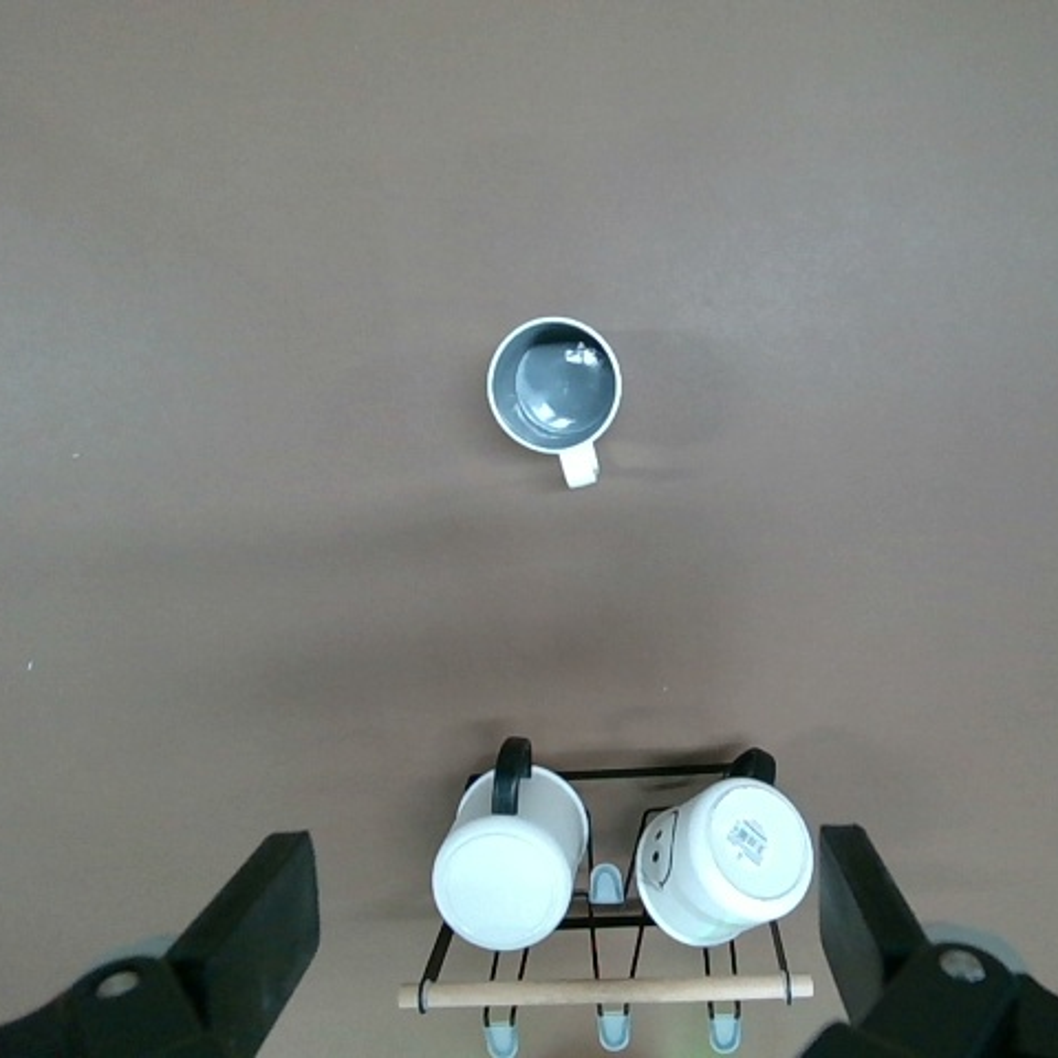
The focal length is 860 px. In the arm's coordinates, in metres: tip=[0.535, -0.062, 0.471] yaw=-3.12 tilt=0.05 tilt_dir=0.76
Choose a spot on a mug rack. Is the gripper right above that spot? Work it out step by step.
Mug rack: at (719, 990)
Spot straight below the gripper: (630, 515)
Offset right in the picture ≈ 0.057 m
Offset up in the picture ≈ -0.276 m
Picture right, in the arm's axes = (cos(yaw), sin(yaw)) = (cos(-3.12), sin(-3.12)) = (-1.000, -0.022)
Picture up, in the arm's axes = (-sin(yaw), cos(yaw)) = (0.022, -1.000)
Move = offset right * picture right + offset up * picture up = 0.057 * (-1.000, -0.022) + (-0.276) * (0.022, -1.000) = (-0.063, 0.275) m
Goal = tip + move = (0.535, -0.062) + (-0.063, 0.275) = (0.472, 0.213) m
Length of the move = sqrt((-0.063)^2 + 0.275^2) = 0.282 m
Lined up (within 0.02 m)? 0.282 >= 0.02, so no
